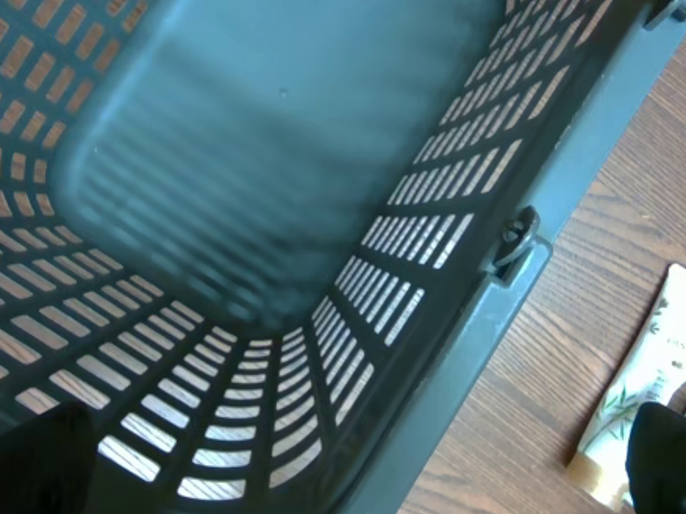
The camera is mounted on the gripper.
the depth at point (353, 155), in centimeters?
41.4
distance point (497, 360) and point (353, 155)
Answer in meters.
0.217
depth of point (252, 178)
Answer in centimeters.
41.0
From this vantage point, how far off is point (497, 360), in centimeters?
44.4
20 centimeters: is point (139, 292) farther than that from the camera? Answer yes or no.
Yes.
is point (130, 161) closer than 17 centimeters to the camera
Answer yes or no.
No.
